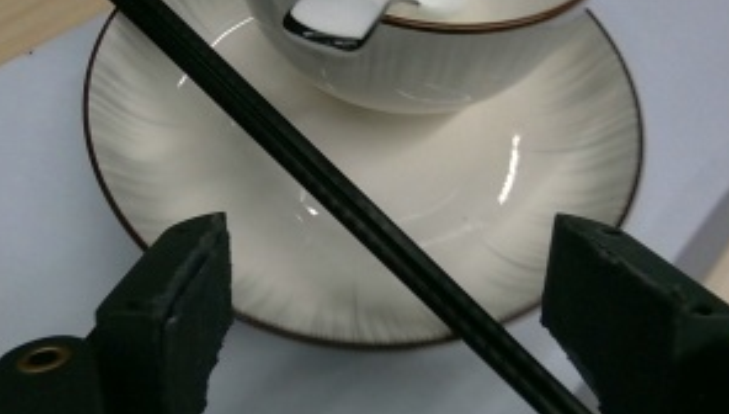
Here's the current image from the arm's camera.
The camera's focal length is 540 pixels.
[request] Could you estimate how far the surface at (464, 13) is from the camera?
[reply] 0.196 m
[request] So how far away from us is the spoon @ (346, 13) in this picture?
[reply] 0.109 m
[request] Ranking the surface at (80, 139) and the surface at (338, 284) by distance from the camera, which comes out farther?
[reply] the surface at (80, 139)
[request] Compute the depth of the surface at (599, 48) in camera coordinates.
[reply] 0.198 m
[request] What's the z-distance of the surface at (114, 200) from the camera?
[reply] 0.146 m
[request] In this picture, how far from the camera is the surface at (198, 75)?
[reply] 0.163 m
